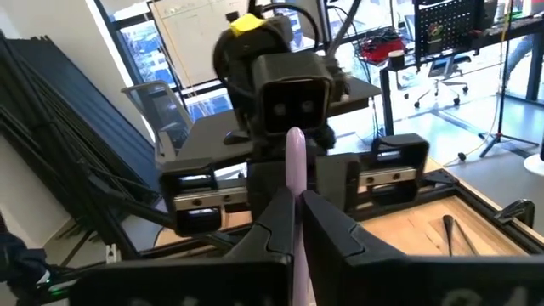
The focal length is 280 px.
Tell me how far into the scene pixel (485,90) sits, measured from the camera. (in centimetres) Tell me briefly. The camera is separated from pixel (485,90) by 306.5 centimetres.
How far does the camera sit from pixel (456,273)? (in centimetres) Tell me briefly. The distance between the lens and pixel (456,273) is 3.5 centimetres.
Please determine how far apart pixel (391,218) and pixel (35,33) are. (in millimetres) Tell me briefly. Pixel (391,218) and pixel (35,33) sit about 3500 millimetres from each other.
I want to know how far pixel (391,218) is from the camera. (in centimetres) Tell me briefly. The camera sees pixel (391,218) at a depth of 58.5 centimetres.
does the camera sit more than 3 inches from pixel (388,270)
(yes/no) No
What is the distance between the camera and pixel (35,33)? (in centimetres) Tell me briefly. The distance between the lens and pixel (35,33) is 260.2 centimetres.
